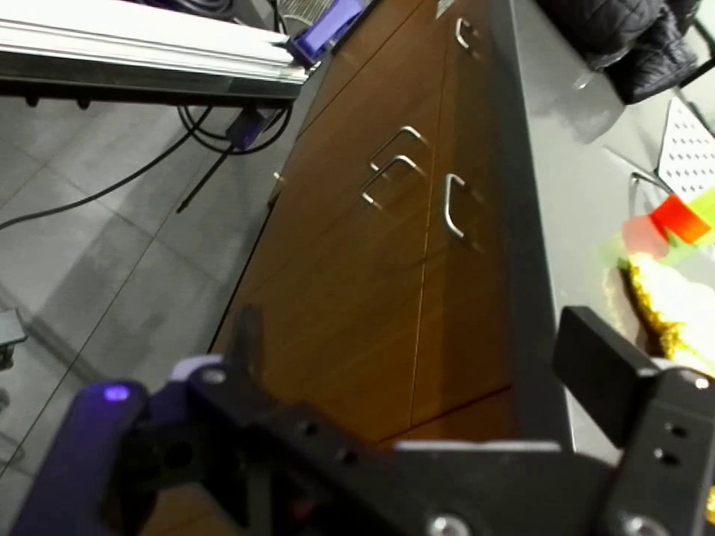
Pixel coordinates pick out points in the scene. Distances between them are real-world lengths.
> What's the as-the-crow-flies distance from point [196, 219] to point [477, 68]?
Around 858 millimetres.
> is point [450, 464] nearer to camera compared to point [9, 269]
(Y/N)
Y.
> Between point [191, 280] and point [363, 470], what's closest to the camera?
Point [363, 470].
